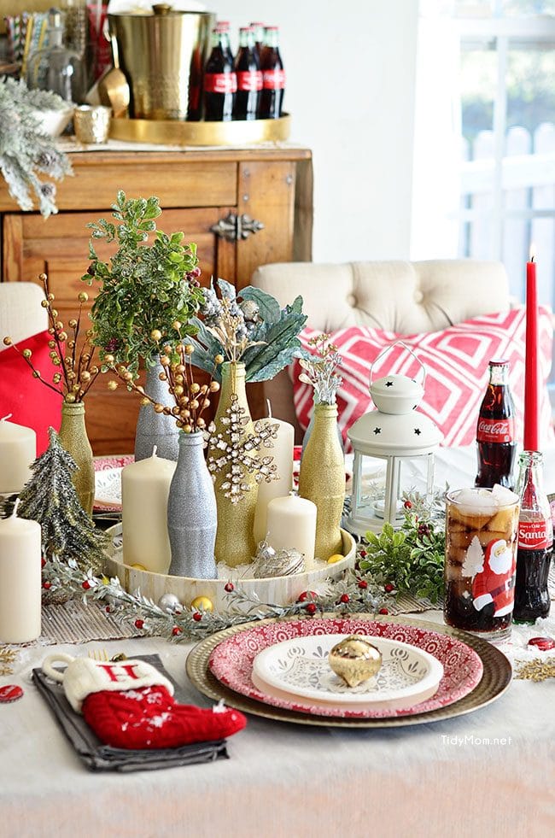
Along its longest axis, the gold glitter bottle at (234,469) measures 0.24 m.
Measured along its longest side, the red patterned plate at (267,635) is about 0.29 m.
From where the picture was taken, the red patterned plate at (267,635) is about 1.92 m away.
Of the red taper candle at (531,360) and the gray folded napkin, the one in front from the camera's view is the gray folded napkin.
